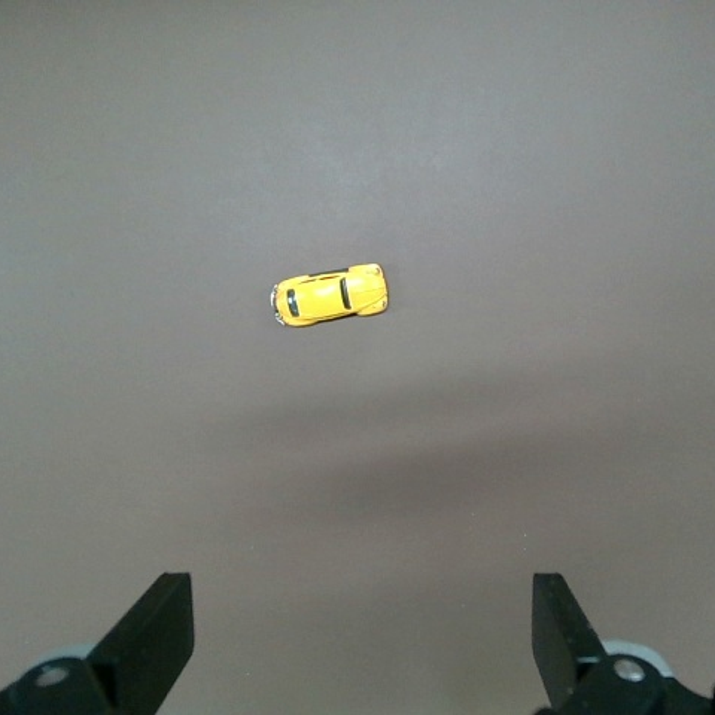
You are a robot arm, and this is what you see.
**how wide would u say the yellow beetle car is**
About 4.5 cm, judging by the image.

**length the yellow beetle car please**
It's about 11.1 cm long.

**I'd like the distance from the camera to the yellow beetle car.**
About 53.8 cm from the camera.

